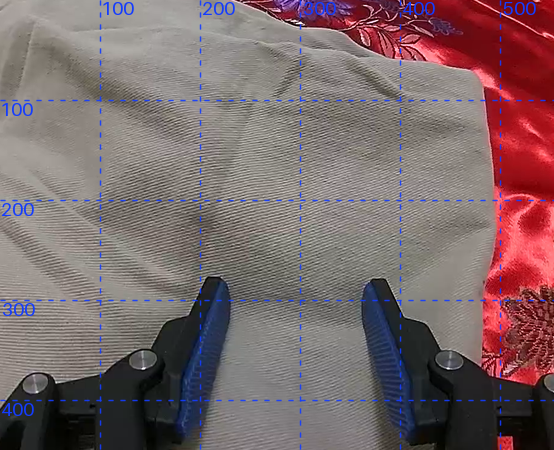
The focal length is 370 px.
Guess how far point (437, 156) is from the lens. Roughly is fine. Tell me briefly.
Looks like 14 cm.

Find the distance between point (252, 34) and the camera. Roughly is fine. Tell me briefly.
Depth: 17 cm.

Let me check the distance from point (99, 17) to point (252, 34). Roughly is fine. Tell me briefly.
About 9 cm, straight-line.

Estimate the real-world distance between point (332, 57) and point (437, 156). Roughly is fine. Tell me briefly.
Straight line: 6 cm.

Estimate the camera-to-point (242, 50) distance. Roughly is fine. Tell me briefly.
Estimated at 15 cm.

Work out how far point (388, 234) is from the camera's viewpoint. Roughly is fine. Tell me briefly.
It's about 12 cm away.

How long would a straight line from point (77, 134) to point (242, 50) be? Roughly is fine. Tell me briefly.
I get 8 cm.

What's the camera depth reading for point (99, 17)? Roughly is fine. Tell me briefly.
Looks like 17 cm.

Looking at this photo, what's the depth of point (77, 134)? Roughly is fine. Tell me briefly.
Looks like 13 cm.

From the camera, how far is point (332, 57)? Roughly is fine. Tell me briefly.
15 cm, roughly.

